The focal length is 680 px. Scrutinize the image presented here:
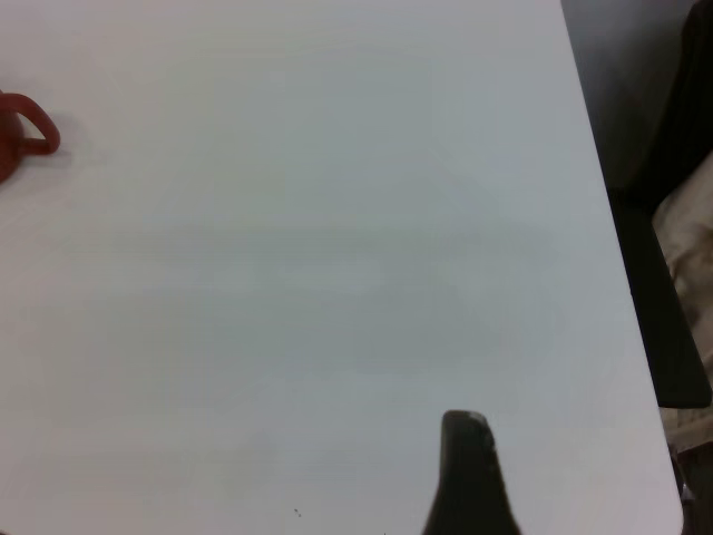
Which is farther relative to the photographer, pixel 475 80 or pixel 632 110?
pixel 632 110

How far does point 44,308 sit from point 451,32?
44.2cm

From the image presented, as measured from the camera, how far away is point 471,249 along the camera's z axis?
54.1cm

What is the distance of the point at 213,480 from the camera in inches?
17.66

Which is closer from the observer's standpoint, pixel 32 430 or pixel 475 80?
pixel 32 430

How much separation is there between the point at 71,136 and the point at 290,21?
23.2 cm

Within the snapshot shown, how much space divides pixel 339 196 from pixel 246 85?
148mm

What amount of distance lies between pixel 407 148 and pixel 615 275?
20.0cm

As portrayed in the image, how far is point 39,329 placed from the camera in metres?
0.497

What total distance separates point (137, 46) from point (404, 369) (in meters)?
0.397

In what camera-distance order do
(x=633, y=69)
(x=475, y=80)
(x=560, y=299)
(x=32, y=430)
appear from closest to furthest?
(x=32, y=430), (x=560, y=299), (x=475, y=80), (x=633, y=69)

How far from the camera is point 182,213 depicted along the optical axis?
54.9cm

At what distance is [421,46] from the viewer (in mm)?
649

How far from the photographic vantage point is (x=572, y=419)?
476 millimetres

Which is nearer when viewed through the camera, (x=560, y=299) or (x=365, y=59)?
(x=560, y=299)

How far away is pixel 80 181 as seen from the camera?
56.2cm

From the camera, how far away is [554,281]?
0.529 meters

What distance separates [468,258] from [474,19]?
27.2 cm

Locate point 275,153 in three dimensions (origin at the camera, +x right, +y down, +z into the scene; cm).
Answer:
(-6.4, -10.3, 58.1)

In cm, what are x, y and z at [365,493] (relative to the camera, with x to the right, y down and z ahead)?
(1.0, 14.5, 44.7)

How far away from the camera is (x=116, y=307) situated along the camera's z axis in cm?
50.7

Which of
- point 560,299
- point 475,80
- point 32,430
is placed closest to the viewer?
point 32,430

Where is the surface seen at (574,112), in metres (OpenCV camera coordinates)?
(0.201, -0.145, 0.614)
